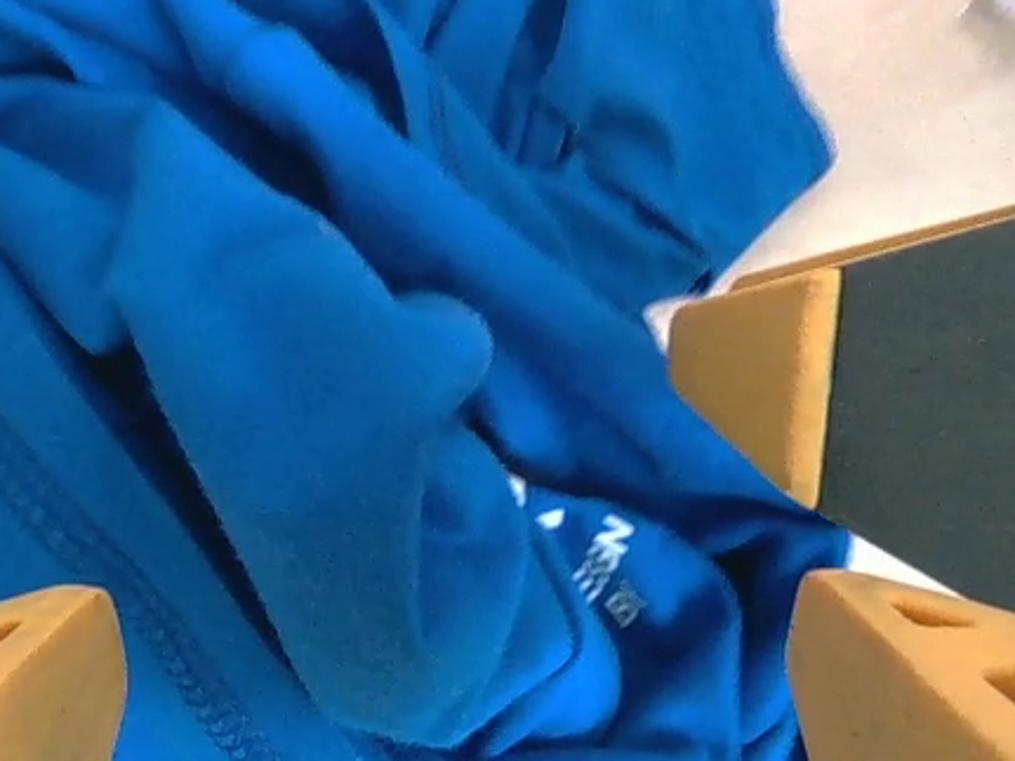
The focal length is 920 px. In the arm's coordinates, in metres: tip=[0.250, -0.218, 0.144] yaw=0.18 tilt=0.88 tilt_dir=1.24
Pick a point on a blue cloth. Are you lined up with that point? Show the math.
Blue cloth: at (191, 220)
Spot straight below the gripper: (337, 604)
Gap right in the picture ≈ -0.021 m
Gap up in the picture ≈ 0.050 m
Picture right, in the arm's axes = (cos(yaw), sin(yaw)) = (cos(0.18), sin(0.18)) = (0.984, 0.179)
Picture up, in the arm's axes = (-sin(yaw), cos(yaw)) = (-0.179, 0.984)
Move = gap right · picture right + gap up · picture up = -0.021 · (0.984, 0.179) + 0.050 · (-0.179, 0.984) = (-0.030, 0.045) m
Goal = tip + move = (0.250, -0.218) + (-0.030, 0.045) = (0.220, -0.173) m
Length of the move = √((-0.030)² + 0.045²) = 0.054 m
Lined up (within 0.02 m)? 0.054 ≥ 0.02, so no
